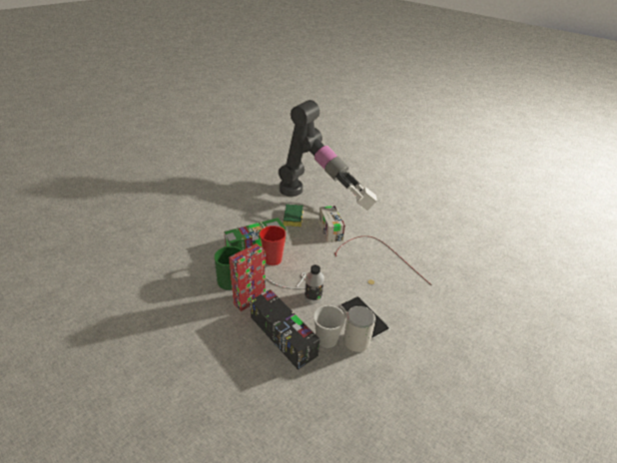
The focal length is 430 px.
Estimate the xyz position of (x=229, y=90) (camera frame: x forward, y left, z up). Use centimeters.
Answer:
(265.6, 49.6, 88.0)

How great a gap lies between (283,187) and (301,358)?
0.829 meters

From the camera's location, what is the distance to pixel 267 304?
1178 millimetres

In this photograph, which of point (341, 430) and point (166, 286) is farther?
point (166, 286)

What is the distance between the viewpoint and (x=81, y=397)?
40.10 inches

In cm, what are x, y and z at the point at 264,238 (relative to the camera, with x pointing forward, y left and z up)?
(140.5, 14.7, -2.5)

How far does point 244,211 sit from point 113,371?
0.763m

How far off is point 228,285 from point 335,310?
0.355 meters

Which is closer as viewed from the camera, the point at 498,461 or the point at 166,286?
the point at 498,461

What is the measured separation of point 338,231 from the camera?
4.939ft

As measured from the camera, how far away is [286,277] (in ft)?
4.509

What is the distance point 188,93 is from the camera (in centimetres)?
258.5

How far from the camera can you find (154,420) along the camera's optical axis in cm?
98.3

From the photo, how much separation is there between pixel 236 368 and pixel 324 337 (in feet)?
0.802

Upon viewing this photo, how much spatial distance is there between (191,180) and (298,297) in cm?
80.6

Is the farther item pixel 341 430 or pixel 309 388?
pixel 309 388

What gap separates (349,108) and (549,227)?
1308 millimetres

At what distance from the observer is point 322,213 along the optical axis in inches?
60.72

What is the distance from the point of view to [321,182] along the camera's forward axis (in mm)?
1849

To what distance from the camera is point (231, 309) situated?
1.257 meters

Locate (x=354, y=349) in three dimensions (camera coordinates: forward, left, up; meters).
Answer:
(1.151, -0.125, -0.320)
